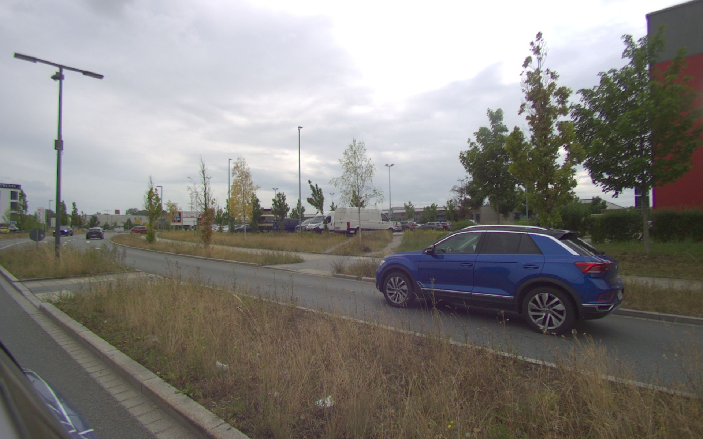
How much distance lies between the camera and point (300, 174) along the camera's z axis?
36.1 m

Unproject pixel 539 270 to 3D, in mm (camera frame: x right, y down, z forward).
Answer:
(2792, 733, 5279)

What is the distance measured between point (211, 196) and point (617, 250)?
20.0 metres

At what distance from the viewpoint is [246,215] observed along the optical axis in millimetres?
30793

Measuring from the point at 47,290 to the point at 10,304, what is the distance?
142 cm

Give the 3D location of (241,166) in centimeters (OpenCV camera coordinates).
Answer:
(-901, -434, 3145)

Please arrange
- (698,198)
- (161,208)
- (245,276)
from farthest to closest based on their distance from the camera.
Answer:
(161,208) > (698,198) > (245,276)

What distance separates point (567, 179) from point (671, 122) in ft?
22.4

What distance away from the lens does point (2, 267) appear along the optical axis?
12.3 m

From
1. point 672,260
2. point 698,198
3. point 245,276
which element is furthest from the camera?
point 698,198

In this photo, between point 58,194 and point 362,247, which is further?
point 362,247

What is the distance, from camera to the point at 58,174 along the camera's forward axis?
1287cm

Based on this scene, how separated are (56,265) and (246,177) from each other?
2127cm

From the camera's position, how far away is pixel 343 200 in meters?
23.3

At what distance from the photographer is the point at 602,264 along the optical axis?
4835 millimetres

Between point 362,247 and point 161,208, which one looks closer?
point 362,247

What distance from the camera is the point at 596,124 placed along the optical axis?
14.0 metres

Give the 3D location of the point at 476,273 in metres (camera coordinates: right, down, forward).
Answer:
(2.11, 0.87, 5.89)

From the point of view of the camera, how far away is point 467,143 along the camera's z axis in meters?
16.9

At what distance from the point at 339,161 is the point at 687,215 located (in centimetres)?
1727

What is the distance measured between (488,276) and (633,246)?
1.87 m

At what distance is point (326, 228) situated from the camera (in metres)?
32.6

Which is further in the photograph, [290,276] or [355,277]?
[290,276]
